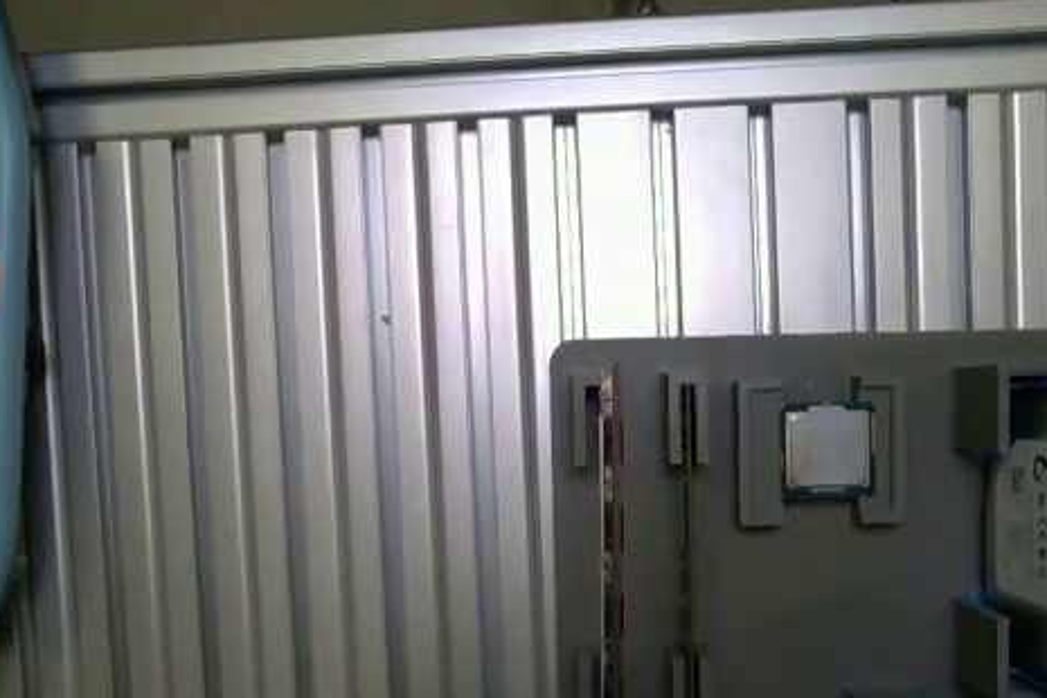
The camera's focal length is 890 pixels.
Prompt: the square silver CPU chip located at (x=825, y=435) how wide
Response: 3.4 centimetres

